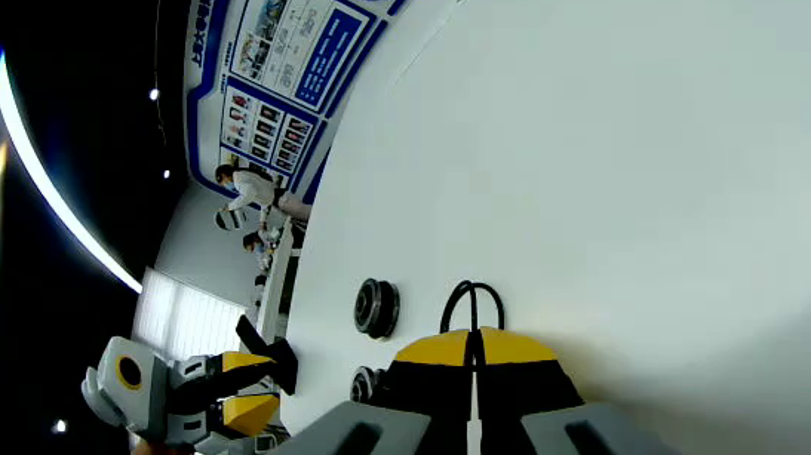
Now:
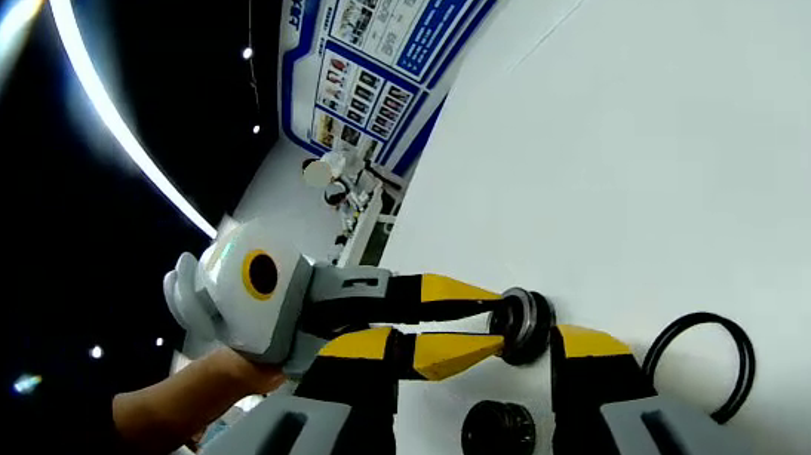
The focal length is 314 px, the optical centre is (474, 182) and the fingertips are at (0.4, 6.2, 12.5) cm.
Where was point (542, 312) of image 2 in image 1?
[386, 294]
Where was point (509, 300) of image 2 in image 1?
[364, 288]
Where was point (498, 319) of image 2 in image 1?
[359, 304]
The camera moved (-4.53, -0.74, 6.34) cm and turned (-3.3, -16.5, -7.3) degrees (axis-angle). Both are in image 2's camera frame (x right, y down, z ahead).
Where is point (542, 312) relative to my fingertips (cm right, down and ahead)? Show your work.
Same point in image 1: (386, 294)
Lens distortion: too large to triangulate
Depth: about 15.2 cm
Right of the camera: about 3.6 cm
Down from the camera: about 6.8 cm
Offset = (right, down, depth) - fingertips = (3.6, 6.8, 15.2) - (0.4, 6.2, 12.5) = (3.2, 0.6, 2.7) cm
Between the fingers? no
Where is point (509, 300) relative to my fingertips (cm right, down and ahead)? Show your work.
Same point in image 1: (364, 288)
Lens distortion: too large to triangulate
Depth: about 16.7 cm
Right of the camera: about 1.9 cm
Down from the camera: about 6.6 cm
Offset = (right, down, depth) - fingertips = (1.9, 6.6, 16.7) - (0.4, 6.2, 12.5) = (1.5, 0.4, 4.2) cm
Between the fingers? no
